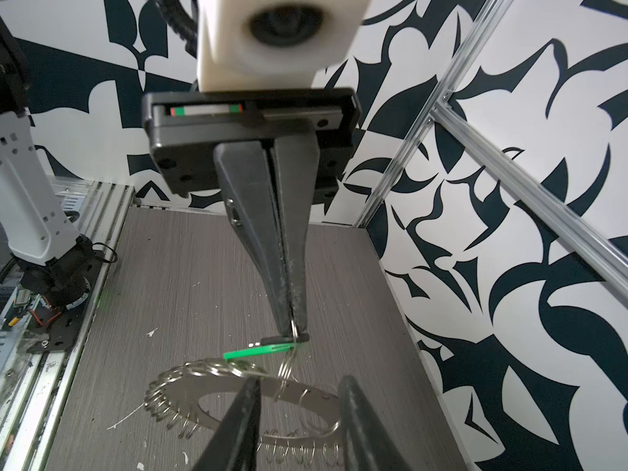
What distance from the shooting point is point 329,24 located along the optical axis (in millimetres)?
69

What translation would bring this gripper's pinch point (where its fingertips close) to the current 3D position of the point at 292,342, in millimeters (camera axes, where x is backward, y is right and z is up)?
(-26, -5, 5)

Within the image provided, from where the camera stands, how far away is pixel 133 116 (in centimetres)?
57.9

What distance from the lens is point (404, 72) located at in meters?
0.654

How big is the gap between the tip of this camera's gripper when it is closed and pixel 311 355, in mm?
513

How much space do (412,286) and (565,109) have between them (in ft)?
1.532

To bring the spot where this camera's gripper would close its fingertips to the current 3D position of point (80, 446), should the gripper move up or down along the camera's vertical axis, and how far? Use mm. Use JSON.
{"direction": "down", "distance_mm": 233}

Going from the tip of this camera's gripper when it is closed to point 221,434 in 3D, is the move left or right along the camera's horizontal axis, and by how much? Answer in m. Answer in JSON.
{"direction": "left", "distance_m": 0.019}

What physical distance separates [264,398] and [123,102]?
64.5 centimetres

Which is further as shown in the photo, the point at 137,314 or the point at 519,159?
the point at 519,159

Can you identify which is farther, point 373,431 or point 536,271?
point 536,271

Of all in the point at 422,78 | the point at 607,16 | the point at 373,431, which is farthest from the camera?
the point at 422,78

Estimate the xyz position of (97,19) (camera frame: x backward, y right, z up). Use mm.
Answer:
(-458, -388, 363)

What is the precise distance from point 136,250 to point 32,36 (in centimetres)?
40.2

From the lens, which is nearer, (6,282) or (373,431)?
(373,431)

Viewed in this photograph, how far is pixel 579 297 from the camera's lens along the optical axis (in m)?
0.442

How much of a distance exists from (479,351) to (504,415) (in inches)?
4.22

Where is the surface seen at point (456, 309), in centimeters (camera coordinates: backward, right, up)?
(-63.3, 33.2, -16.4)

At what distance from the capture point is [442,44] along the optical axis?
63.0cm

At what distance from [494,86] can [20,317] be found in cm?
96.9

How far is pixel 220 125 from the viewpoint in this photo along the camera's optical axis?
11.1 cm

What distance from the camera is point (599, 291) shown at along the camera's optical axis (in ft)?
1.386

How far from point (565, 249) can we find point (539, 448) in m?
0.324

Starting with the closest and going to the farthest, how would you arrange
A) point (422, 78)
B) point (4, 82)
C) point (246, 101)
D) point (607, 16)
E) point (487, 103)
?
point (246, 101)
point (4, 82)
point (607, 16)
point (487, 103)
point (422, 78)

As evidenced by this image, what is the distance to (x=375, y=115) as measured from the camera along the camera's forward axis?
716mm

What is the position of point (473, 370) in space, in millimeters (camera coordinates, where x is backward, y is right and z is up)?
(-585, 344, -275)

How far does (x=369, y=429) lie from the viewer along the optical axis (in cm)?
6.9
